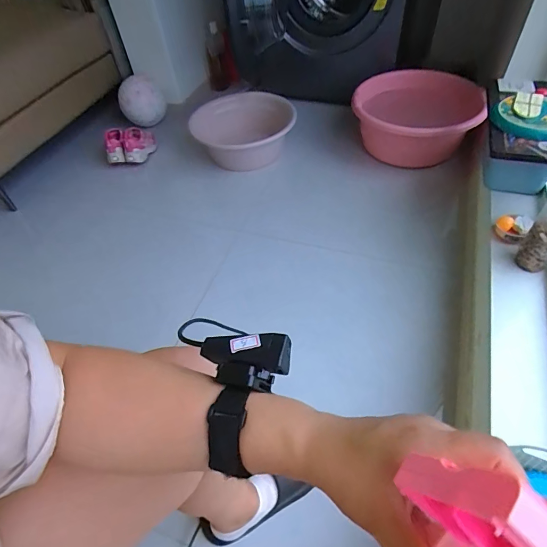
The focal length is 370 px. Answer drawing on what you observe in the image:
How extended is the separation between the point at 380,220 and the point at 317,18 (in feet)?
4.78

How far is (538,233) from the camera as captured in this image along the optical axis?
2.484 ft

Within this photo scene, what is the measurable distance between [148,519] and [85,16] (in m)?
1.55

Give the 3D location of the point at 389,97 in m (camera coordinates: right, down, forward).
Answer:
(0.477, -0.727, 1.512)

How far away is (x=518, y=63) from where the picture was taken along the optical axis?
118.8cm

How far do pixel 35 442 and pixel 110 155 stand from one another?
135.2 cm

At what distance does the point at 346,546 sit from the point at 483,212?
2.865ft

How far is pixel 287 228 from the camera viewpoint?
1358mm

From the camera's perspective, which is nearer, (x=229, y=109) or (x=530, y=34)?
(x=530, y=34)

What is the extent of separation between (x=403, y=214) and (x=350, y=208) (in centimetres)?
21.1

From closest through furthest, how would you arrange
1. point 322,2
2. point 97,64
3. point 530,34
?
point 530,34
point 97,64
point 322,2

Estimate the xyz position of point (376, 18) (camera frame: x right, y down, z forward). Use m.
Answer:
(0.427, -1.054, 1.515)

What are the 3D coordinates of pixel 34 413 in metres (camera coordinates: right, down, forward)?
(-0.168, 0.098, 0.258)

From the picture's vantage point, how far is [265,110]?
145.9cm

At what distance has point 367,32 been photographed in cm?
153.9

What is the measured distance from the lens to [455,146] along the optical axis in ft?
4.31

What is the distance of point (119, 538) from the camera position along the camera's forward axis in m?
0.36

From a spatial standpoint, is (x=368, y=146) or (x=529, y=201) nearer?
(x=529, y=201)

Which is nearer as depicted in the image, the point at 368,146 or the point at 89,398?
the point at 89,398

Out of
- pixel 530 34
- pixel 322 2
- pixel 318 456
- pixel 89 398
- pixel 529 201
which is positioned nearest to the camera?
pixel 318 456

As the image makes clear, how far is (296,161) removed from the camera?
1409 mm

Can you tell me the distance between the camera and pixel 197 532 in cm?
69.0

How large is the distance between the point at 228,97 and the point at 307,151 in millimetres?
418
